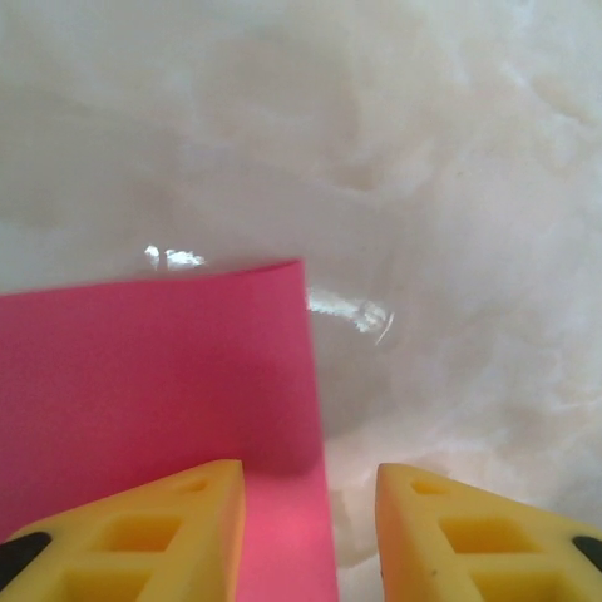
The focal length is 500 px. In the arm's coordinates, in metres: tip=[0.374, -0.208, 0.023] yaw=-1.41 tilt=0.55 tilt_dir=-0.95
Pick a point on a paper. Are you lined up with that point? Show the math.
Paper: pixel (68, 398)
Going straight down, the gripper lands at: (290, 464)
Offset right in the image ≈ -0.040 m
Offset up in the image ≈ 0.021 m
Image right, in the arm's axes = (cos(yaw), sin(yaw)) = (cos(-1.41), sin(-1.41)) = (0.160, -0.987)
Image up, in the arm's axes = (-sin(yaw), cos(yaw)) = (0.987, 0.160)
Move = offset right * image right + offset up * image up = -0.040 * (0.160, -0.987) + 0.021 * (0.987, 0.160) = (0.014, 0.043) m
New position = tip + move = (0.374, -0.208) + (0.014, 0.043) = (0.388, -0.165) m
Length of the move = sqrt(0.014^2 + 0.043^2) = 0.045 m
Lined up (within 0.02 m)? 0.045 >= 0.02, so no
